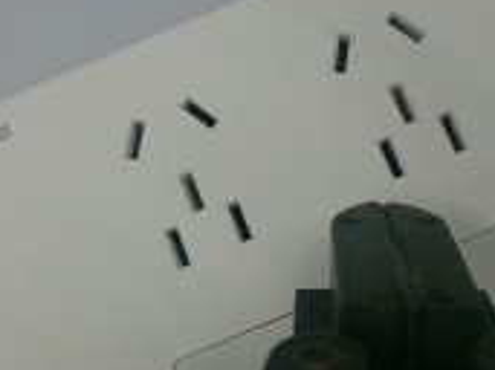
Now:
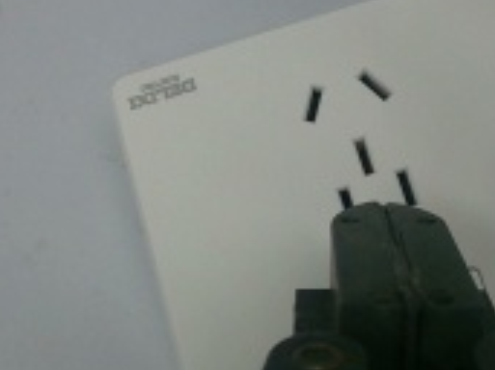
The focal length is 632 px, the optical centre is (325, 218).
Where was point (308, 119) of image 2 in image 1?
[130, 157]
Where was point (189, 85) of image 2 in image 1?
[3, 132]
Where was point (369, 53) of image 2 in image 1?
[192, 78]
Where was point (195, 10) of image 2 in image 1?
[34, 46]
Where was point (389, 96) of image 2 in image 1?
[216, 123]
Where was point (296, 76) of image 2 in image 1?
[115, 111]
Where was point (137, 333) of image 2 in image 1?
out of view
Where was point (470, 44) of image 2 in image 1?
[300, 58]
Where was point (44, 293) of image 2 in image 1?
out of view
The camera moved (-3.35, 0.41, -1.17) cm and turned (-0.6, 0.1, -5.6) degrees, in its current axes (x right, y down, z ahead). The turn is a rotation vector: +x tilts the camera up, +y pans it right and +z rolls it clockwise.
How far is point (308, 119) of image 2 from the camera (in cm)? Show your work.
Match in image 1: (130, 157)
Lens distortion: small
With the camera's turn undone = (130, 157) rotated by (0.6, -0.1, 5.6) degrees = (136, 131)
Disparity in x = 136 − 308 = -172 px
Pixels from centre = 136 − 325 = -189 px
Depth = (focal length × move right − pixels from centre × move ahead) ÷ disparity = (632 × (-3.35) − (-189) × (-1.17)) ÷ (-172) = (-2117.2 − 221.13) ÷ (-172) = -2338.33 ÷ (-172) = 13.6 cm
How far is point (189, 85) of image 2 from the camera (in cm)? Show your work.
Match in image 1: (3, 132)
Lens distortion: small
With the camera's turn undone = (3, 132) rotated by (0.6, -0.1, 5.6) degrees = (11, 94)
Disparity in x = 11 − 189 = -178 px
Pixels from centre = 11 − 325 = -314 px
Depth = (focal length × move right − pixels from centre × move ahead) ÷ disparity = (632 × (-3.35) − (-314) × (-1.17)) ÷ (-178) = (-2117.2 − 367.38) ÷ (-178) = -2484.58 ÷ (-178) = 14.0 cm
